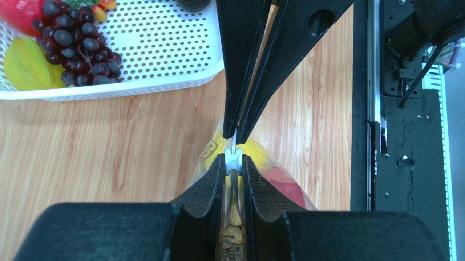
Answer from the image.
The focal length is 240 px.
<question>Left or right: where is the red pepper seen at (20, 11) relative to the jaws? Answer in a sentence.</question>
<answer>In the photo, the red pepper seen at (20, 11) is found to the left of the gripper.</answer>
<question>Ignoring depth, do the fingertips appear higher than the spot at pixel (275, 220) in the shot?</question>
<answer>Yes.</answer>
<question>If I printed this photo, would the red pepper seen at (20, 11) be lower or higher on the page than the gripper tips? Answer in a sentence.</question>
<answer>In the photo, the red pepper seen at (20, 11) appears higher than the gripper tips.</answer>
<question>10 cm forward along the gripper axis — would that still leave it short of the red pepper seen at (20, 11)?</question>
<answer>yes</answer>
